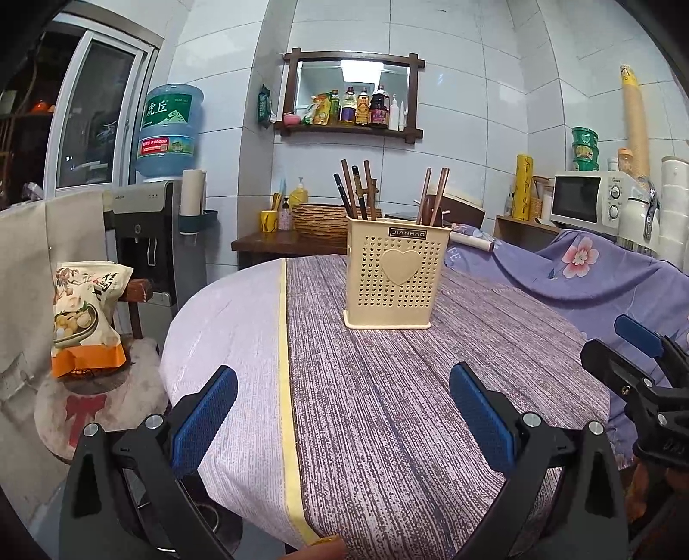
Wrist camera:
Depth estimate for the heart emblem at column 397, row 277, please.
About 0.352 m from the camera.
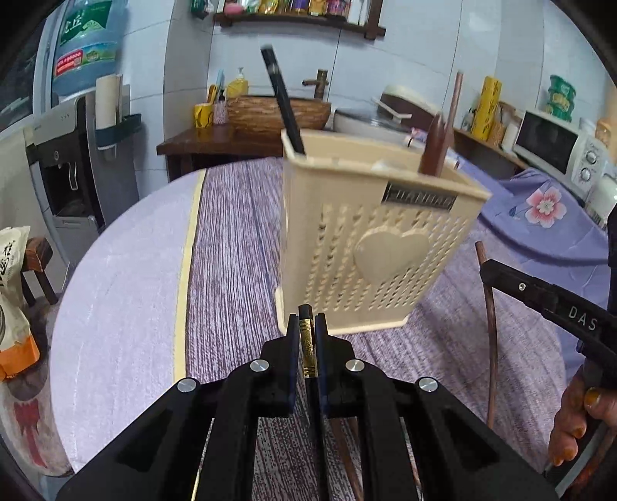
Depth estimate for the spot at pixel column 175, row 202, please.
About 0.330 m from the camera.
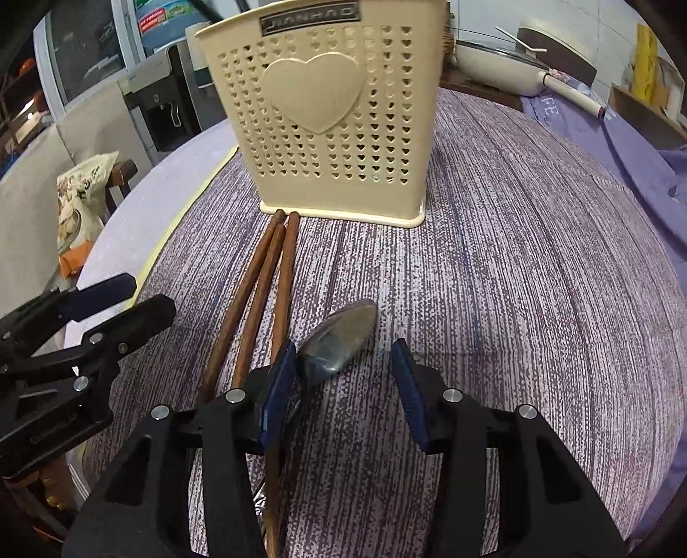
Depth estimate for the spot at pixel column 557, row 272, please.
About 0.144 m from the camera.
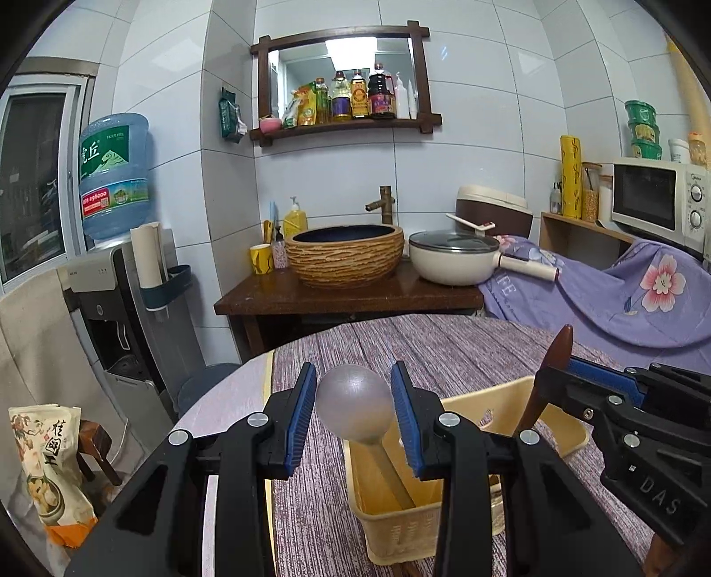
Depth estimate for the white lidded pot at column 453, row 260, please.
About 0.675 m from the camera.
